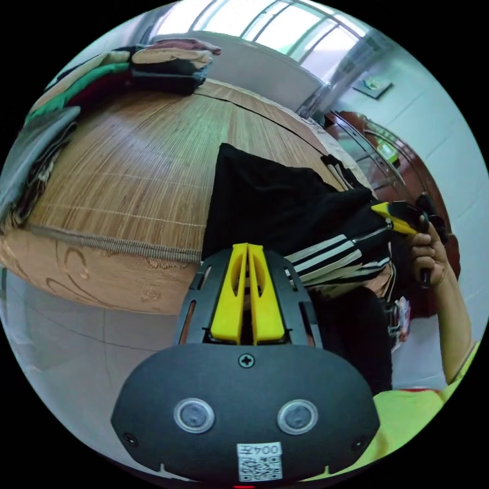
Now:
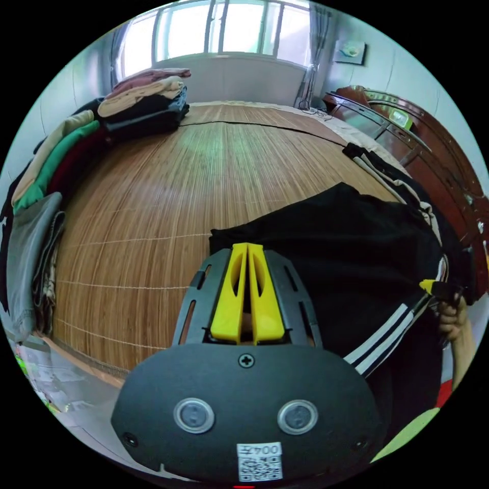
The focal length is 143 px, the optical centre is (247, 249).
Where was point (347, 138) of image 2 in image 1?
[330, 151]
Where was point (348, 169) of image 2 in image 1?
[320, 170]
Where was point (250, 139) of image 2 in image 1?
[249, 123]
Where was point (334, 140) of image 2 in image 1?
[317, 148]
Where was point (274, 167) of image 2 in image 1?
[261, 147]
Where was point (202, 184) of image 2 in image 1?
[206, 138]
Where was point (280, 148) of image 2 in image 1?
[270, 137]
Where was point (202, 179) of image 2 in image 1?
[207, 135]
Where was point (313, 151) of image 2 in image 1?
[295, 148]
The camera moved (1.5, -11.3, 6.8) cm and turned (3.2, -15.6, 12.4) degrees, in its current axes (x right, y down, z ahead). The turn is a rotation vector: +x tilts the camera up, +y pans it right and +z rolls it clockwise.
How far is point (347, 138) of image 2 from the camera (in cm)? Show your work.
In image 1: (330, 151)
Lens distortion: too large to triangulate
Depth by eye ~ 68.5 cm
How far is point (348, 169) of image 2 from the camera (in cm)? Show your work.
In image 1: (320, 170)
Lens distortion: too large to triangulate
Depth by eye ~ 39.4 cm
